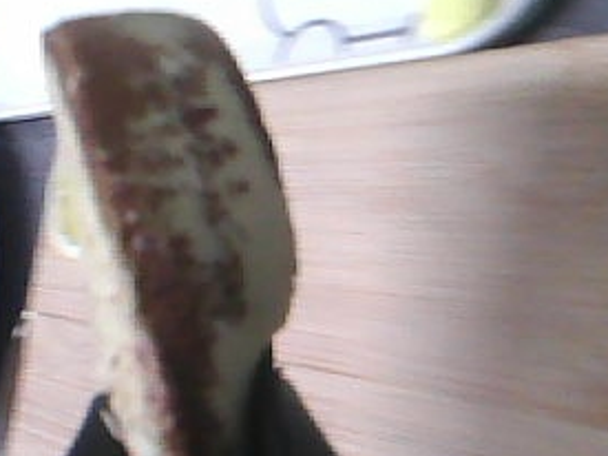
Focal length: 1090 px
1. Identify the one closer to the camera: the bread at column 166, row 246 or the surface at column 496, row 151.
bread at column 166, row 246
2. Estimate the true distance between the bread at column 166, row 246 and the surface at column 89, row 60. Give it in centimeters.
2.1
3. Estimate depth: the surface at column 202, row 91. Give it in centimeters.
10.3
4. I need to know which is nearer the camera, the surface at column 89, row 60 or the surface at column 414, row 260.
surface at column 89, row 60
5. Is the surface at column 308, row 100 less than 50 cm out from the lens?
Yes.
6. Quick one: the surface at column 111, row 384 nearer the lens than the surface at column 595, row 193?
Yes.
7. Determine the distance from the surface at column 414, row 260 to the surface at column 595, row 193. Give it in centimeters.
5.1
